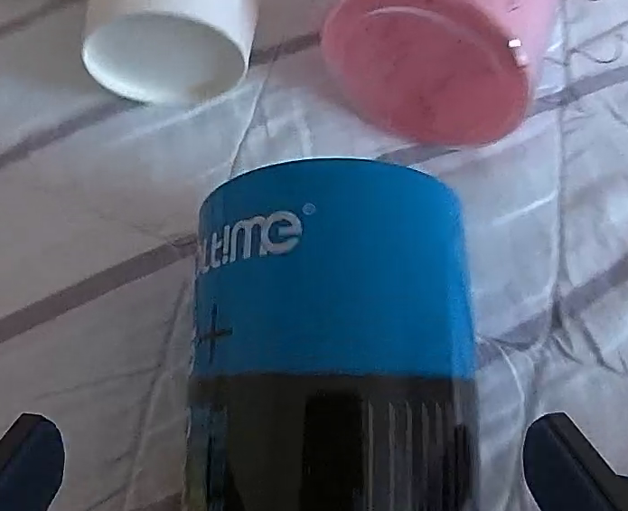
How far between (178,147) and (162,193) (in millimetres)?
17

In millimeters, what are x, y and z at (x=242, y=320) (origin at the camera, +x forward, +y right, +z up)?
(103, -13, -12)

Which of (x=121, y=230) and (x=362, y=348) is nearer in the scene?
(x=362, y=348)

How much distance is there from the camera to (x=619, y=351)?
0.156 metres

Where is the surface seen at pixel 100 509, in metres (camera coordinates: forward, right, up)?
(0.136, -0.059, -0.071)

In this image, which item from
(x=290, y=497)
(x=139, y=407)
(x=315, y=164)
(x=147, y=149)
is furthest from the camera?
(x=147, y=149)

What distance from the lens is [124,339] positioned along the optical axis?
153 mm

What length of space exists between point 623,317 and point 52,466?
0.167m

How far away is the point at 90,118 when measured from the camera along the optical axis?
0.180 m

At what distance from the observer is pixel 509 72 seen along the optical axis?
0.466 feet

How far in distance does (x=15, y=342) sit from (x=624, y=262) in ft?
0.649

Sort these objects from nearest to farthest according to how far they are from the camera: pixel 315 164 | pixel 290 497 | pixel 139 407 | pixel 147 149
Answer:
pixel 290 497 < pixel 315 164 < pixel 139 407 < pixel 147 149

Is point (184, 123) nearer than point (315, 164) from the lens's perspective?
No

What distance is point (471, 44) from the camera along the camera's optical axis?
139 mm

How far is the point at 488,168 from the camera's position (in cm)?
18.1

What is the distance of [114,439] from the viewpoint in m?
0.143

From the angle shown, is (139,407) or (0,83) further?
(0,83)

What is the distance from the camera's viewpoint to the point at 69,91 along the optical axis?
0.184 metres

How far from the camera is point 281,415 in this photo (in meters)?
0.093

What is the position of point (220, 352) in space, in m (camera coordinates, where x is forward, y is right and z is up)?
(0.104, -0.018, -0.018)

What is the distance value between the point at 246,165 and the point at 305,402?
0.101m

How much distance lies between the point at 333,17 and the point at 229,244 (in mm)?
83

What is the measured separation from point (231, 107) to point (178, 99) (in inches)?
0.74
